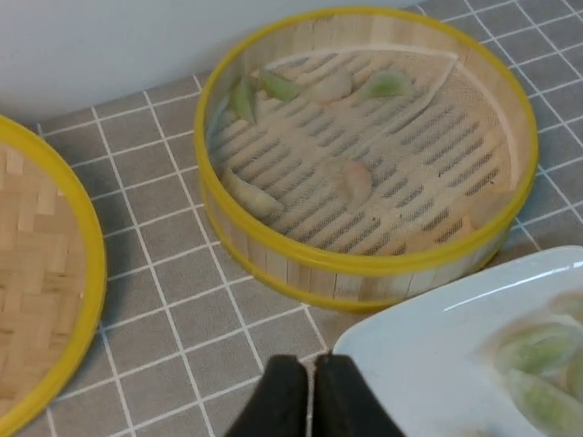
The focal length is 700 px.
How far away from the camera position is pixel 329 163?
556mm

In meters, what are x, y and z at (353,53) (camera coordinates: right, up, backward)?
(0.056, 0.148, -0.627)

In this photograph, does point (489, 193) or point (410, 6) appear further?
point (410, 6)

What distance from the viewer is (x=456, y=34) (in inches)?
23.15

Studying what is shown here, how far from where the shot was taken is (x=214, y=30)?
0.631 m

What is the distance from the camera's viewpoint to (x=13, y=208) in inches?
20.18

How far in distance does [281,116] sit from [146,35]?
13.5 cm

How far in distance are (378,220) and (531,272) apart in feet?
0.391

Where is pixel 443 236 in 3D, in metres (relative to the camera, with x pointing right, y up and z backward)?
(0.112, -0.013, -0.511)

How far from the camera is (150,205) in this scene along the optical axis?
0.570 meters

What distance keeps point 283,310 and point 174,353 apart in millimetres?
84

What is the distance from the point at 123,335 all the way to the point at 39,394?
6.9 centimetres

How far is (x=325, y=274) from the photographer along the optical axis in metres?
0.475

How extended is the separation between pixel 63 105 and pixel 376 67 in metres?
0.278

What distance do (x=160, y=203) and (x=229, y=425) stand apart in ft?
0.637

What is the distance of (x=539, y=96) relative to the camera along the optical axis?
2.160ft

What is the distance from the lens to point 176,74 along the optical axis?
25.69 inches

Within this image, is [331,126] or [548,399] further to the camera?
[331,126]

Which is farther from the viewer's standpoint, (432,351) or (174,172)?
(174,172)

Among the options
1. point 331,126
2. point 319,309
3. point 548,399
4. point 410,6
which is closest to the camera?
point 548,399

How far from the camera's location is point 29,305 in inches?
19.44

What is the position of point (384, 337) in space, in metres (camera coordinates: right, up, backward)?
(0.066, -0.084, -0.488)

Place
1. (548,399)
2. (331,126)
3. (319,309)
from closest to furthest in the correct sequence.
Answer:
(548,399)
(319,309)
(331,126)
